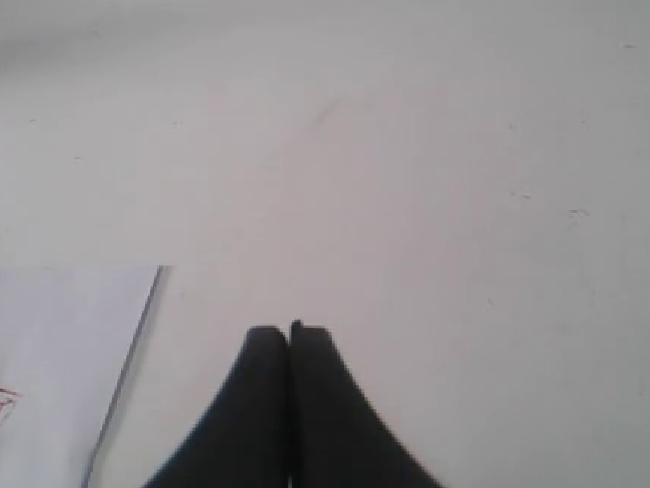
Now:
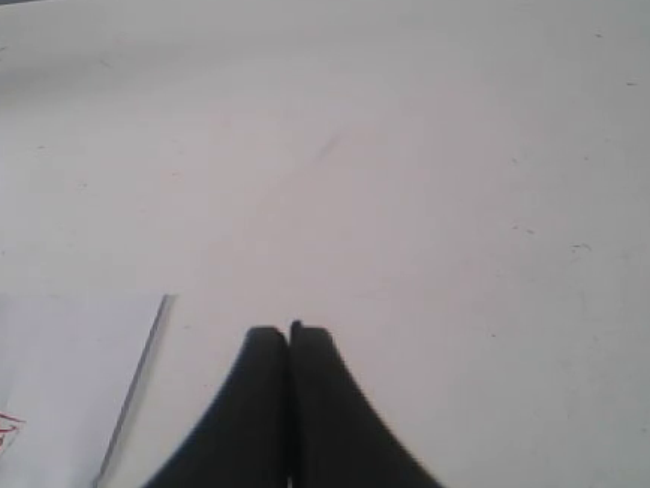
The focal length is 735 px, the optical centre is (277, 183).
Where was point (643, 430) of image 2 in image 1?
[640, 392]
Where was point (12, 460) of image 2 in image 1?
[9, 433]
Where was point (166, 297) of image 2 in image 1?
[162, 268]
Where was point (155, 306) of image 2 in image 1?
[150, 277]
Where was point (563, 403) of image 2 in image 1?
[560, 367]
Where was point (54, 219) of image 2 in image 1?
[47, 192]
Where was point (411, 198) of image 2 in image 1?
[407, 165]
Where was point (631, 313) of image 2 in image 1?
[629, 276]
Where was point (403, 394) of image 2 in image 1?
[400, 361]
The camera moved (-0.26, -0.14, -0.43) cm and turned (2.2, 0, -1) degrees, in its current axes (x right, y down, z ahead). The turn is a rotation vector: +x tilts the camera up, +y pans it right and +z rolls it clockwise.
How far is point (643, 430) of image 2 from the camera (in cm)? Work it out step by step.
In image 1: (640, 392)
Lens distortion: small
With the camera's turn undone = (640, 392) rotated by (-2.2, 0, 1) degrees = (640, 429)
Disparity in x = 640 − 643 = -3 px, too small to triangulate
Depth ≈ 26.8 cm
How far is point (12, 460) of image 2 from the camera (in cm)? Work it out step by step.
In image 1: (9, 433)
Lens distortion: small
With the camera's turn undone = (9, 433) rotated by (-2.2, 0, 1) degrees = (1, 460)
Disparity in x = 1 − 12 = -11 px
Pixels from centre = 1 − 277 = -276 px
Depth = (focal length × move right − pixels from centre × move ahead) / disparity = (735 × (-0.26) − (-276) × (-0.43)) / (-11) = (-191.1 − 118.68) / (-11) = -309.78 / (-11) = 28.2 cm
